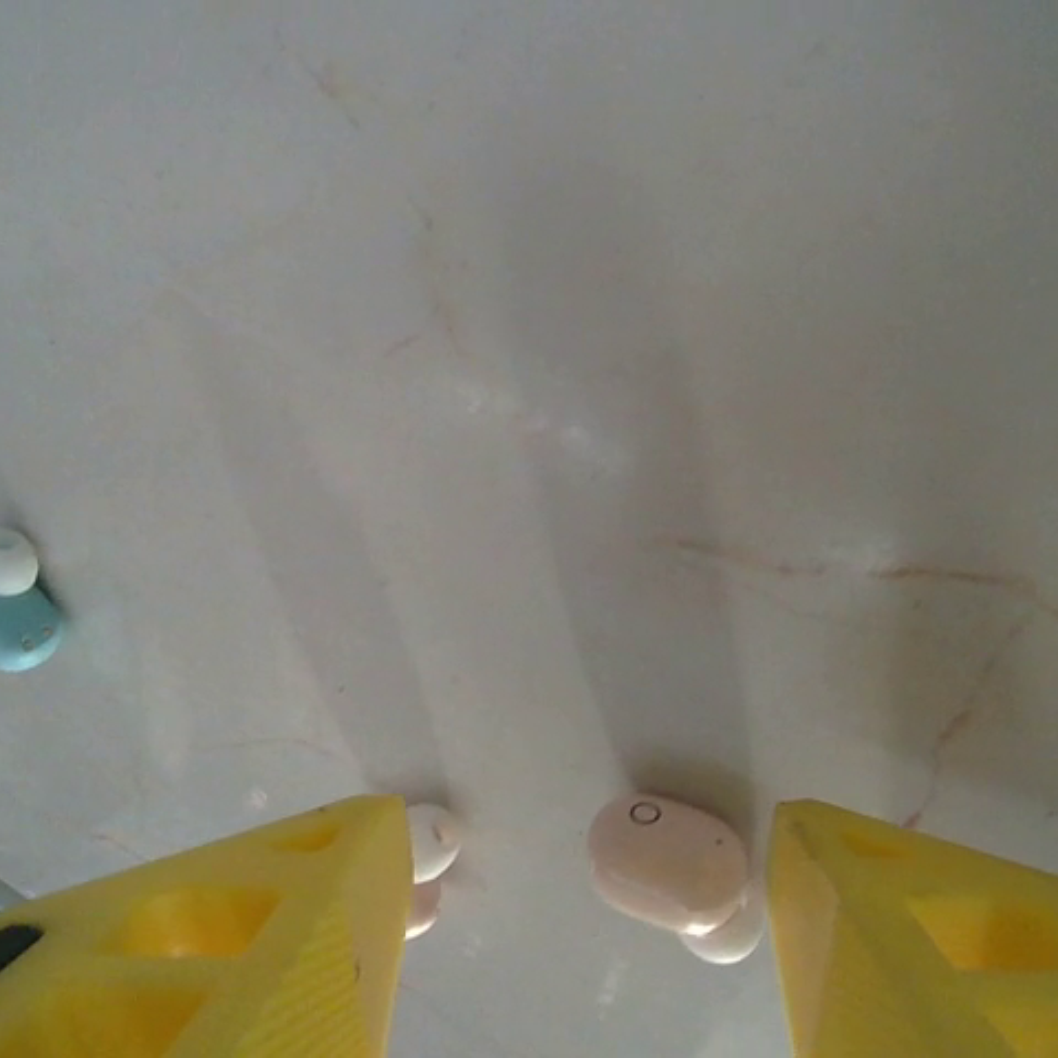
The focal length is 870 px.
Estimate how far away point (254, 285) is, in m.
0.108
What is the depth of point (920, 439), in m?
0.081
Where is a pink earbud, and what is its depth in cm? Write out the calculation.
Position in the image: (664, 858)
Endpoints: (652, 924), (712, 816)
Apparent size = √((712 - 652)² + (924 - 816)²) = 124 px
Actual size ≈ 1.5 cm
Distance = focal length × actual size / apparent size = 870 × 1.5 / 124 = 10.5 cm
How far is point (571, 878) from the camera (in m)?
0.136
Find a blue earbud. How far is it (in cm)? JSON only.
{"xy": [3, 607], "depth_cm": 15.8}
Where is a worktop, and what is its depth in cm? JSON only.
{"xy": [759, 331], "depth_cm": 8.3}
